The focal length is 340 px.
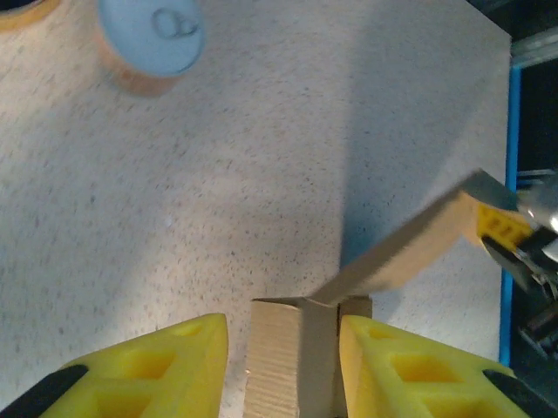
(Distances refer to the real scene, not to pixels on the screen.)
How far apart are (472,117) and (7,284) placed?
0.680 metres

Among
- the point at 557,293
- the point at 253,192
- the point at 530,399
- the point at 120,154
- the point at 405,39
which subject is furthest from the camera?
the point at 405,39

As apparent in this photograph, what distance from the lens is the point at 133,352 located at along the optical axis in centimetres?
6.8

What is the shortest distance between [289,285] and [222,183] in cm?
13.7

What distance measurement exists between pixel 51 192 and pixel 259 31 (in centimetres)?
25.5

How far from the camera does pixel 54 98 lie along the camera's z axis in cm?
26.0

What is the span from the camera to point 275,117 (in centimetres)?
37.1

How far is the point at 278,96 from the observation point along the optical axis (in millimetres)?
373

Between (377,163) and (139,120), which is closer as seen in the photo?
(139,120)

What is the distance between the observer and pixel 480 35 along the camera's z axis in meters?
0.612

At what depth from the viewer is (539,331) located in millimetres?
187

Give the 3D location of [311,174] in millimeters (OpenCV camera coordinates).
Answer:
(38, -40, 398)

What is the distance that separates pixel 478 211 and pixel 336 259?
0.201 metres

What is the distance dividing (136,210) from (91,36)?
0.146 metres

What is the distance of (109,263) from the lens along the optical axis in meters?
0.281

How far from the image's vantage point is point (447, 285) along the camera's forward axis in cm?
55.3

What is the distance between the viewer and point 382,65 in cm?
46.6

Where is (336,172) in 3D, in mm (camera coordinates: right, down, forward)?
(72, -44, 420)

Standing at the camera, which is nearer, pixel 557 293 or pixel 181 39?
pixel 557 293

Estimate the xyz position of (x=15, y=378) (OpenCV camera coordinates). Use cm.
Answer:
(-19.3, 12.5, 24.7)

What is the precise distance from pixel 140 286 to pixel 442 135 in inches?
19.53

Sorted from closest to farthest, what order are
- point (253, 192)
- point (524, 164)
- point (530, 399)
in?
point (530, 399), point (253, 192), point (524, 164)

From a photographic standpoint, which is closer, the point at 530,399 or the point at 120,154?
the point at 530,399
